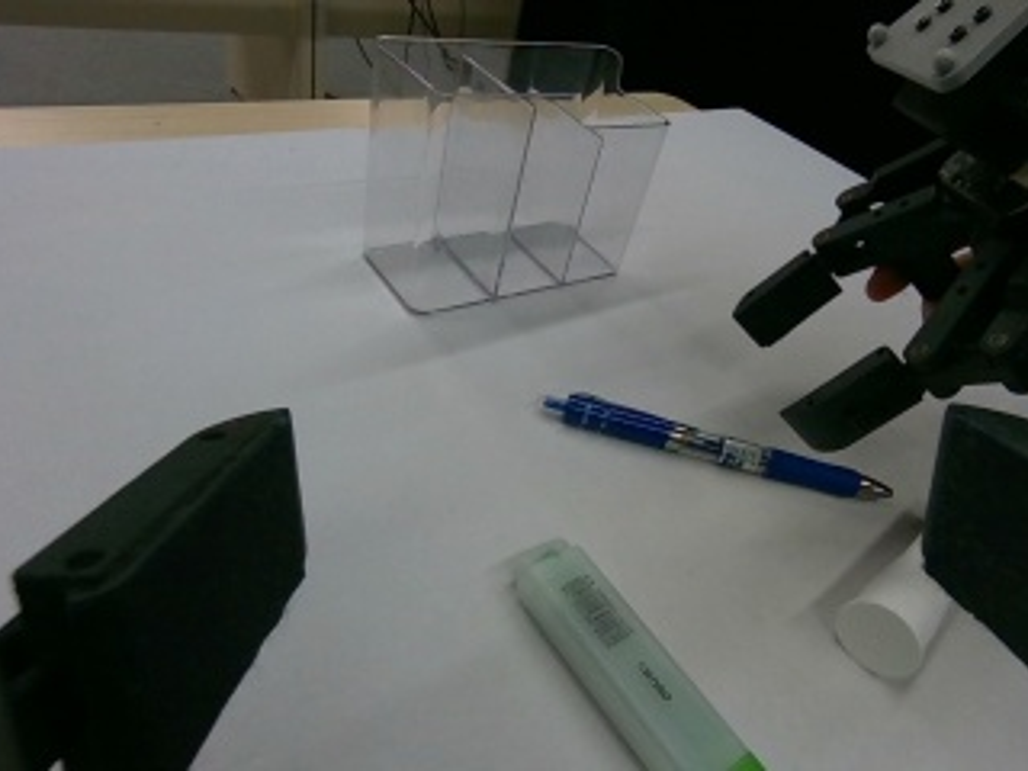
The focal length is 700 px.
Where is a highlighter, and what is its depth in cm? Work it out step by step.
Position in the image: (666, 717)
Edge pixels: (594, 700), (661, 644)
Apparent size = sqrt((661 - 594)^2 + (700 - 644)^2) = 87 px
Real size: about 2.4 cm
Depth = focal length * real size / apparent size = 700 * 2.4 / 87 = 19.3 cm
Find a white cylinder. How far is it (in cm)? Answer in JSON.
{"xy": [888, 621], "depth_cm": 21.6}
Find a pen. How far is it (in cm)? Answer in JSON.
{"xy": [586, 409], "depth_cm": 28.2}
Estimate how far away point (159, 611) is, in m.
0.063
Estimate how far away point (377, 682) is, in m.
0.188
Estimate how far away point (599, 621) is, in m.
0.201
